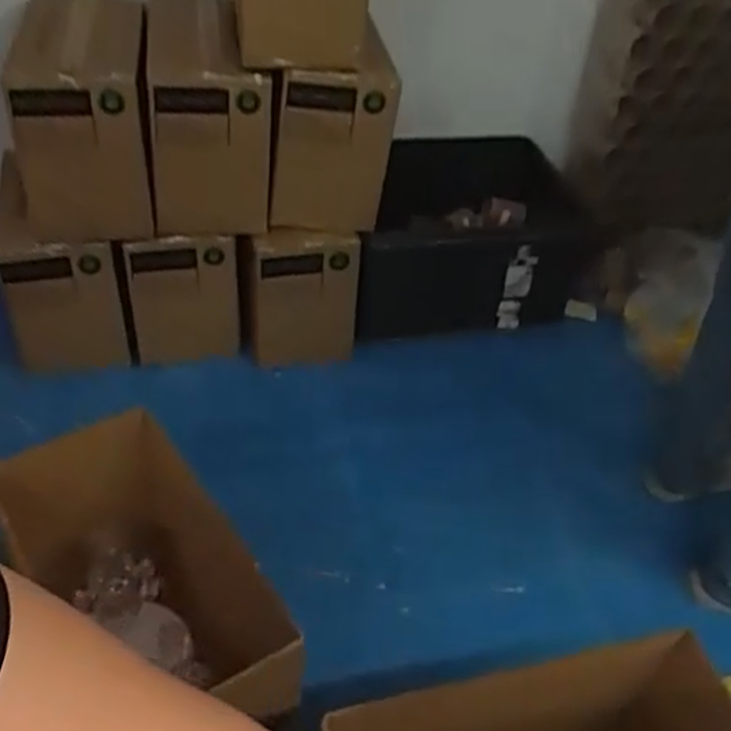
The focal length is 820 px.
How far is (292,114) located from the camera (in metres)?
1.720

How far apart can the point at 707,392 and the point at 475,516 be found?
55.6 centimetres

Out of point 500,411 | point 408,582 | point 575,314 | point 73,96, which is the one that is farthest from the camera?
point 575,314

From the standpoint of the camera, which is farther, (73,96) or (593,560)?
(593,560)

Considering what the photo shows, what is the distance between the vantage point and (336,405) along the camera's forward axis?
1898 millimetres

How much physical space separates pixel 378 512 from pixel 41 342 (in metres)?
0.866

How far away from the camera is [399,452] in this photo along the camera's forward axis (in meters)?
1.867

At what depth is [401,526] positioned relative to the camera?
5.890 ft

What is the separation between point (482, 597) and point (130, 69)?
1222mm

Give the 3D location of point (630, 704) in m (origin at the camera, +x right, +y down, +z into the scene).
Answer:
(0.329, 0.420, 1.016)

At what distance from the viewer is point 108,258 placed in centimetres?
178.3

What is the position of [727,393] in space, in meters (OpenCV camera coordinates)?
(0.750, 0.058, 1.688)

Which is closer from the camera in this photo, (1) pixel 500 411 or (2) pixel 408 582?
(2) pixel 408 582

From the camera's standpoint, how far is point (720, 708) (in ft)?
3.210

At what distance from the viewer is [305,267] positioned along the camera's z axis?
182.7 cm

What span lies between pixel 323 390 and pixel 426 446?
0.880 ft

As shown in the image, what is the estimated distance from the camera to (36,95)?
5.101 feet

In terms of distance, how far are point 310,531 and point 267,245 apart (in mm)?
631

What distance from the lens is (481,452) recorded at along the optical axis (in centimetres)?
187.6

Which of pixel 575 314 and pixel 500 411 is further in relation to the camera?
pixel 575 314

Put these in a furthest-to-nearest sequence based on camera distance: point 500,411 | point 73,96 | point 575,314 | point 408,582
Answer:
point 575,314 → point 500,411 → point 408,582 → point 73,96

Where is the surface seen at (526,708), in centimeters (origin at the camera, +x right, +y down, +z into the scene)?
(20.5, 43.6, 104.5)

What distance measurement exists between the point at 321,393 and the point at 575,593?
27.68 inches
